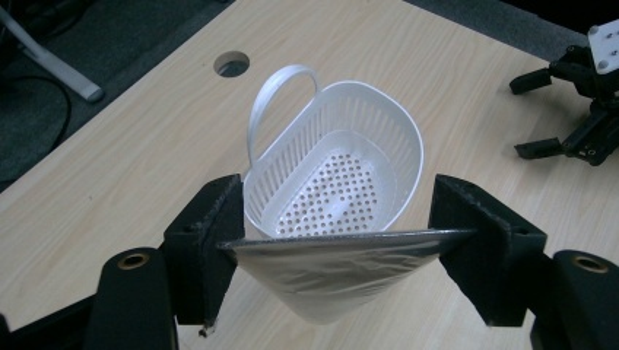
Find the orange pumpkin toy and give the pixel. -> not visible
How far from pixel column 365, row 37 is pixel column 248, row 18? I need it in centimetres. Just the number. -> 17.6
